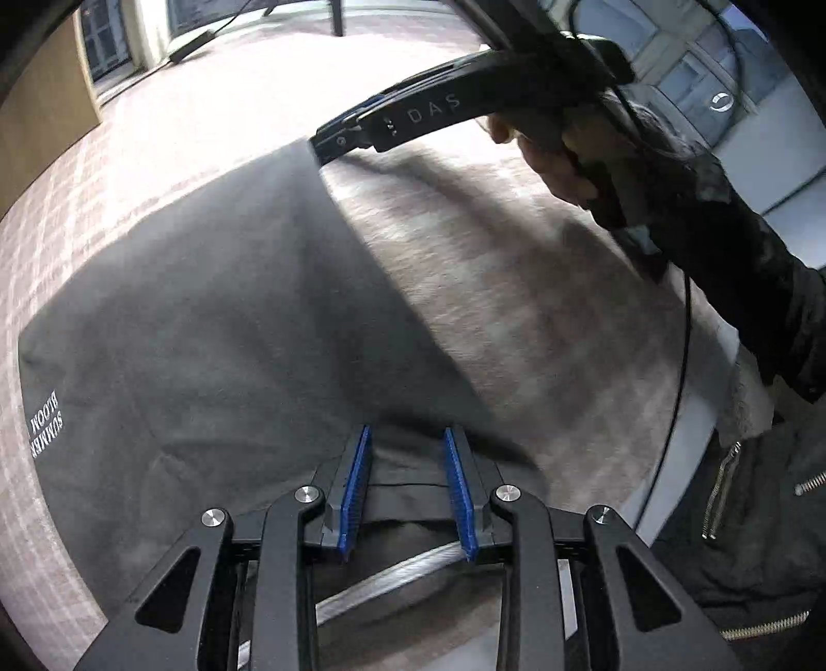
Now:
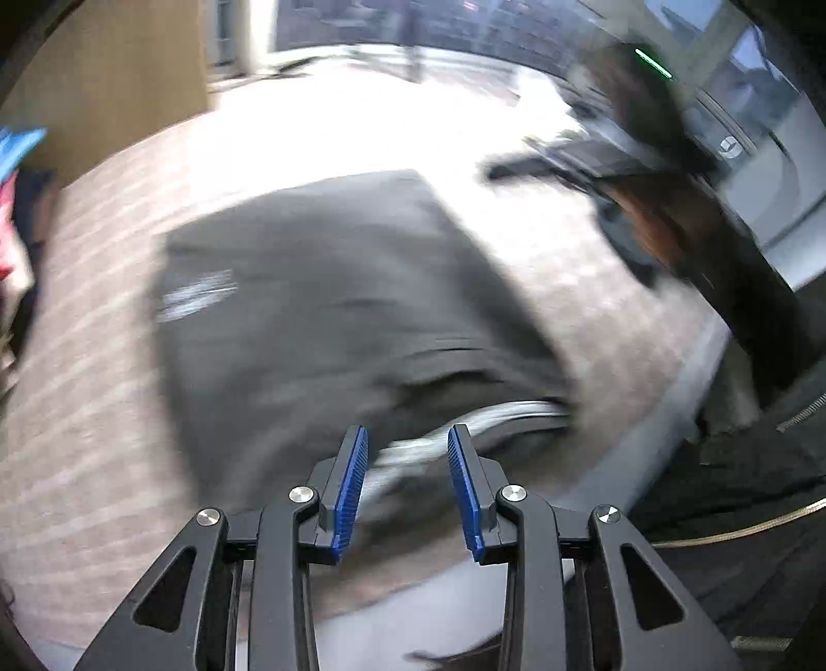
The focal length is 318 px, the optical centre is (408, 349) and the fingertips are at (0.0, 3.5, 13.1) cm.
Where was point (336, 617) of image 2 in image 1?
out of view
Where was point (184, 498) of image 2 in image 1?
[95, 617]
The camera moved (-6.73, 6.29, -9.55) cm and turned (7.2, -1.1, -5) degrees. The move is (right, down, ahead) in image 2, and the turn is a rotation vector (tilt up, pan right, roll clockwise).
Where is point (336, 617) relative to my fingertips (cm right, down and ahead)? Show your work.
In image 1: out of view, so can't triangulate
Depth by eye ≈ 14.5 cm
Right of the camera ≈ -4.6 cm
Down from the camera ≈ 17.2 cm
From the fingertips = (right, down, depth) - fingertips = (-4.6, 17.2, 14.5) - (0.0, 3.5, 13.1) = (-4.6, 13.7, 1.4) cm
Would the fingertips close on that exact spot? no
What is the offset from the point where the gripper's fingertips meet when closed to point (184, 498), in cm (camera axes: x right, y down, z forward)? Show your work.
In image 1: (95, 617)
Lens distortion: too large to triangulate
Depth by eye ≈ 14.5 cm
Right of the camera ≈ -14.1 cm
Down from the camera ≈ 9.4 cm
From the fingertips = (right, down, depth) - fingertips = (-14.1, 9.4, 14.5) - (0.0, 3.5, 13.1) = (-14.1, 5.9, 1.4) cm
Would the fingertips close on that exact spot? no
